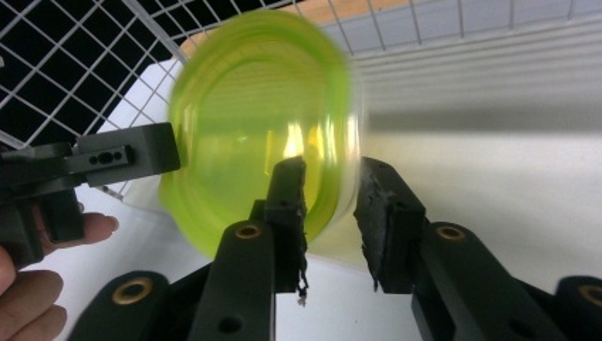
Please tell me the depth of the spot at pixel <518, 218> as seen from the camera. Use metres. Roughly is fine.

0.13 metres.

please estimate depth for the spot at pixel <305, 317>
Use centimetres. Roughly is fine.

16 centimetres.

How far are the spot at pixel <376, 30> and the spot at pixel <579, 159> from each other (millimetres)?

147 millimetres.

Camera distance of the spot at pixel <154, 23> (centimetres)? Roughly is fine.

30 centimetres.

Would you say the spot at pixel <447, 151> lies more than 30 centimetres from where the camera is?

No.

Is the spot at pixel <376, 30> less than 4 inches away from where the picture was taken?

No.

